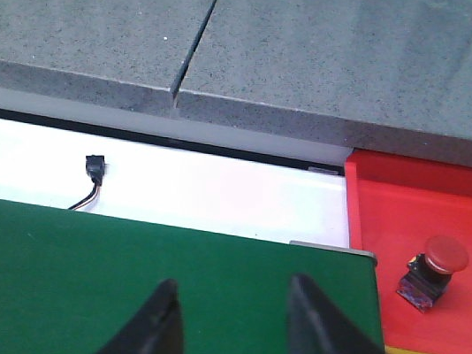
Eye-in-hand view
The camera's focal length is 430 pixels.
Query: If the red button at pixel [447, 257] is the target, which direction of camera turn would correct the aim, right or left?
Result: right
Query: Which way must the camera pan, right or left, for the red button at pixel [447, 257] to arrive at the middle of the frame?
Result: right
